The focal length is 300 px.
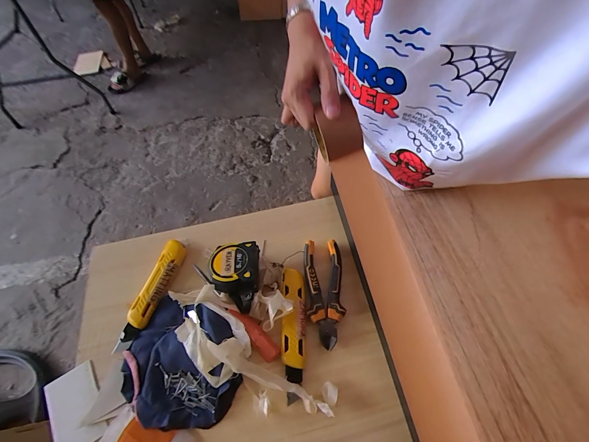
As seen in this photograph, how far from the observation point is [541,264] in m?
0.39

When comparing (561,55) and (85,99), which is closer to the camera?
(561,55)

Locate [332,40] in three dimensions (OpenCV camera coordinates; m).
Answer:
(0.039, -0.183, 0.304)

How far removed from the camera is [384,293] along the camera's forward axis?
31.0 cm

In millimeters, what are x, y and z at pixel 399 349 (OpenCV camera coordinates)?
(101, 124, 289)

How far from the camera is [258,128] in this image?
5.862 feet

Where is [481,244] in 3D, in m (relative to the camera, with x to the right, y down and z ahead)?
(0.254, 0.032, 0.406)

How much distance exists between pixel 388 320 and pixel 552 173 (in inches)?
7.92

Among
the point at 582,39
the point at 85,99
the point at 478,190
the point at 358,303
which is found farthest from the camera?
the point at 85,99

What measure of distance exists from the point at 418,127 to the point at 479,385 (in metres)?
0.28

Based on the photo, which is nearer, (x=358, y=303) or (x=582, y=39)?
(x=582, y=39)

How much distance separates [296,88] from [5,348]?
1.46 meters

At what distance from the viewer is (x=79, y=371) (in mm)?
372

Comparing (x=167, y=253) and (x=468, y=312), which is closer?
(x=468, y=312)

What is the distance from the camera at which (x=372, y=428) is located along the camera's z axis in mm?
337

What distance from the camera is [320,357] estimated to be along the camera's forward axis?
37.5 cm

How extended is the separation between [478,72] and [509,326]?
0.29 m

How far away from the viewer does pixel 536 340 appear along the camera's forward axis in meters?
0.34

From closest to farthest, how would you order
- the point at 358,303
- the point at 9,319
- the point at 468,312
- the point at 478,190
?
the point at 468,312 < the point at 358,303 < the point at 478,190 < the point at 9,319

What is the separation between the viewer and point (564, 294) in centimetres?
36.6

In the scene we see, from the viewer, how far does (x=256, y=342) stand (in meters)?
0.37

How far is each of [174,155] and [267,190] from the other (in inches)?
23.75

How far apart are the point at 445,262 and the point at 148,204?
1.45m
